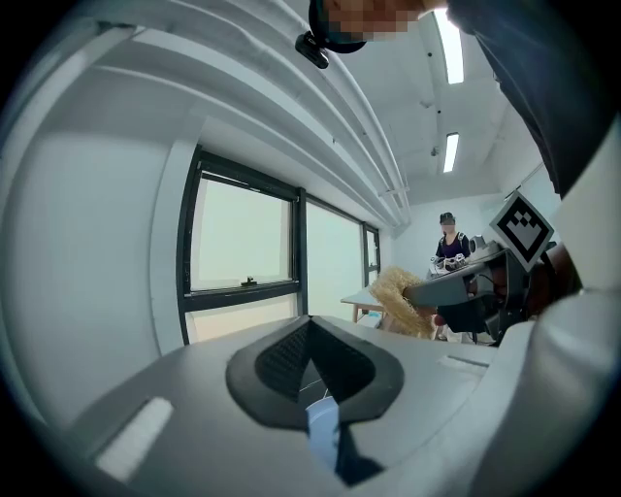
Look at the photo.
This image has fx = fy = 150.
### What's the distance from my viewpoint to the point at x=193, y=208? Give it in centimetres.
68.1 centimetres or so.

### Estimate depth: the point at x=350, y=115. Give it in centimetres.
76.7 centimetres or so.

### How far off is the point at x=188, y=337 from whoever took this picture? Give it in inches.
22.4 inches from the camera.

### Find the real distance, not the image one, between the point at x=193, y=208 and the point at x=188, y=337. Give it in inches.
It's about 27.7 inches.

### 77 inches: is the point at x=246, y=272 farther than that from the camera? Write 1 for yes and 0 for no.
0

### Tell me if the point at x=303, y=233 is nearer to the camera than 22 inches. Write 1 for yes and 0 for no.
0

